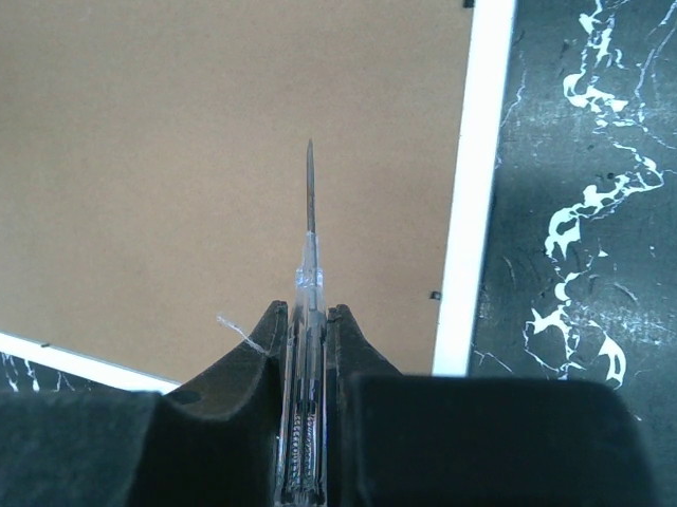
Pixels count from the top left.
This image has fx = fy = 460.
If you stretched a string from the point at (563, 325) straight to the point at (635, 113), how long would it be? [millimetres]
It's about 115 millimetres.
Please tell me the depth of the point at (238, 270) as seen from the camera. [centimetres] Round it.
It's about 30 centimetres away.
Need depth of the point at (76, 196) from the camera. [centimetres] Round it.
Somewhere near 34 centimetres.
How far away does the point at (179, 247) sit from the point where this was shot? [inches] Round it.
12 inches, roughly.
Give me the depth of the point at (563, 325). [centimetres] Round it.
I'd estimate 25 centimetres.
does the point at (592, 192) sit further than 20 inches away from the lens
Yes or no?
no
